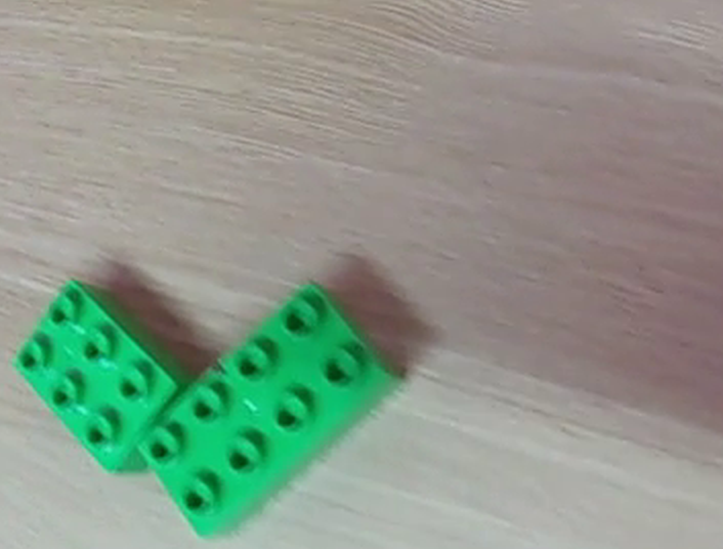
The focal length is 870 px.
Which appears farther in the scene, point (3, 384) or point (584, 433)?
point (3, 384)

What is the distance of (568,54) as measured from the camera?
223 mm

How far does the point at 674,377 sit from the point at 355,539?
9.0cm

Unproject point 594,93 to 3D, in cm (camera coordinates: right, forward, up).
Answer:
(6.2, 21.9, 4.8)

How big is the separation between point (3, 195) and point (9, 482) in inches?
3.76

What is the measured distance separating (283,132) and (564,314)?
0.309 ft

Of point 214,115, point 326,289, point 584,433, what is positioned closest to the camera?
point 584,433

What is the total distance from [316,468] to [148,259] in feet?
0.26

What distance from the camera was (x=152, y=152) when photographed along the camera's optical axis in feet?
0.84

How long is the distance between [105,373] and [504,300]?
0.11m

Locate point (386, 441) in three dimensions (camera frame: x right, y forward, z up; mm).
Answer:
(6, 217, -42)

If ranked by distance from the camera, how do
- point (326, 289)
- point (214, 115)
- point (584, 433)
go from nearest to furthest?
point (584, 433) < point (326, 289) < point (214, 115)

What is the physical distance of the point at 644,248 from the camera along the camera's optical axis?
0.679 ft

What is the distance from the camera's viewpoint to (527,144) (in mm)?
222

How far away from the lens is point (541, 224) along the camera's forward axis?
0.710 ft

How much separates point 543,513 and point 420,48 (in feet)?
0.42

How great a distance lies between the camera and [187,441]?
212mm

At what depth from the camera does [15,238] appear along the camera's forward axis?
0.27 metres

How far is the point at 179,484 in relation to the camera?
0.21 m

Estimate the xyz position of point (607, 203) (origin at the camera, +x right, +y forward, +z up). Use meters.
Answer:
(0.062, 0.212, 0.018)

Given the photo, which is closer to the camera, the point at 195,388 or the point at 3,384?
the point at 195,388

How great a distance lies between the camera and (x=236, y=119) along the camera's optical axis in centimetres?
25.0

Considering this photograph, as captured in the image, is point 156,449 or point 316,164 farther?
point 316,164
